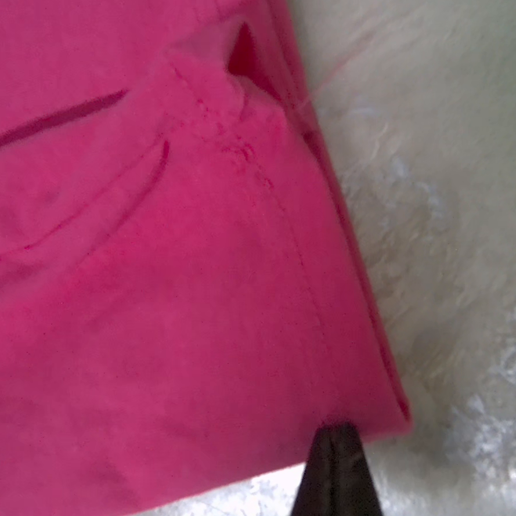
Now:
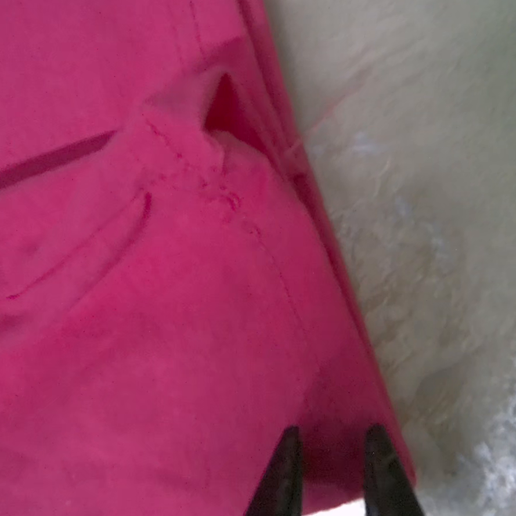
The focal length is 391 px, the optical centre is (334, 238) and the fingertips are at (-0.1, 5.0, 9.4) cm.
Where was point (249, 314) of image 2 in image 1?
[257, 266]
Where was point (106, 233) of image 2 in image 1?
[124, 180]
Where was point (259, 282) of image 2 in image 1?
[269, 234]
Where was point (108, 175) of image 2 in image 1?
[130, 120]
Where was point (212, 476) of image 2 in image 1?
[212, 426]
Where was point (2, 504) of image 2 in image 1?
[10, 449]
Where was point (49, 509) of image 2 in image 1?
[55, 455]
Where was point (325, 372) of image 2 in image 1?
[327, 326]
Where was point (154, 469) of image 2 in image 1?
[159, 418]
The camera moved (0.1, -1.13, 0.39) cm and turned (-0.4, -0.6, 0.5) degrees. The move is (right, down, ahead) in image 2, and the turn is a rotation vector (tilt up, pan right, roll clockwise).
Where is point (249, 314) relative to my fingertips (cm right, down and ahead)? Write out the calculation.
Same point in image 1: (257, 266)
Lens distortion: small
Without the rotation = (257, 266) rotated by (0.4, 0.6, -0.5) degrees = (262, 264)
Parallax in y = 264 - 314 = -50 px
Pixels from centre = 264 - 238 = 26 px
Depth = (focal length · move down - pixels from centre · move ahead) / parallax = (391 · (-1.13) - 26 · 0.39) / (-50) = (-441.83 - 10.14) / (-50) = -451.97 / (-50) = 9.0 cm
Right of the camera ≈ -2.0 cm
Down from the camera ≈ 1.6 cm
Offset = (right, down, depth) - fingertips = (-2.0, 1.6, 9.0) - (-0.1, 5.0, 9.4) = (-1.9, -3.4, -0.4) cm
Between the fingers? no
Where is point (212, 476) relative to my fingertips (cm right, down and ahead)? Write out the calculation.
Same point in image 1: (212, 426)
Lens distortion: small
Without the rotation = (212, 426) rotated by (0.4, 0.6, -0.5) degrees = (218, 423)
Parallax in y = 423 - 476 = -53 px
Pixels from centre = 423 - 238 = 185 px
Depth = (focal length · move down - pixels from centre · move ahead) / parallax = (391 · (-1.13) - 185 · 0.39) / (-53) = (-441.83 - 72.15) / (-53) = -513.98 / (-53) = 9.7 cm
Right of the camera ≈ -3.0 cm
Down from the camera ≈ 5.5 cm
Offset = (right, down, depth) - fingertips = (-3.0, 5.5, 9.7) - (-0.1, 5.0, 9.4) = (-2.9, 0.5, 0.3) cm
Between the fingers? maybe
